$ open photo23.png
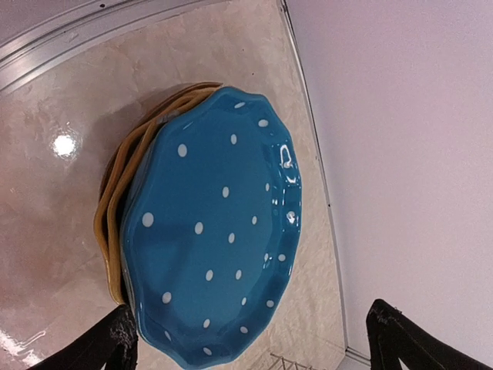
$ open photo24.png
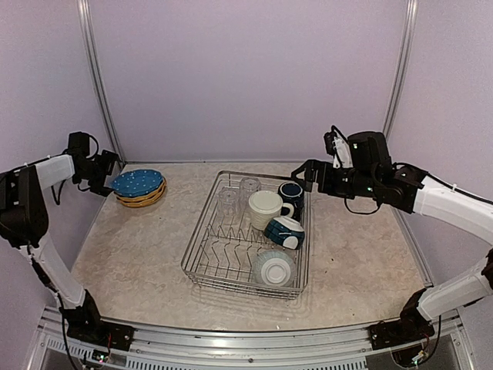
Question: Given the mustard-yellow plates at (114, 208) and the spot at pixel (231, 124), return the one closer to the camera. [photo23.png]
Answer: Of the mustard-yellow plates at (114, 208) and the spot at pixel (231, 124), the one in front from the camera's view is the mustard-yellow plates at (114, 208).

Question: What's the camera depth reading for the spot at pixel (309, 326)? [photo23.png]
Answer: By my estimate, the spot at pixel (309, 326) is 0.508 m from the camera.

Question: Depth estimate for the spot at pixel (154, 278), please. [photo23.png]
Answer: The distance from the camera to the spot at pixel (154, 278) is 0.136 m.

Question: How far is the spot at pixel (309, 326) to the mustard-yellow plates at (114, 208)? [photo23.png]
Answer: distance from the spot at pixel (309, 326) to the mustard-yellow plates at (114, 208) is roughly 0.516 m

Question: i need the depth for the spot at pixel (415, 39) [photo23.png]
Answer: The distance between the lens and the spot at pixel (415, 39) is 0.229 m.

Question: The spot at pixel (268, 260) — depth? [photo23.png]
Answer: From the lens, the spot at pixel (268, 260) is about 0.242 m away.

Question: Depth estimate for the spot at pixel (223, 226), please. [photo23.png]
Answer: The image puts the spot at pixel (223, 226) at a depth of 0.185 m.

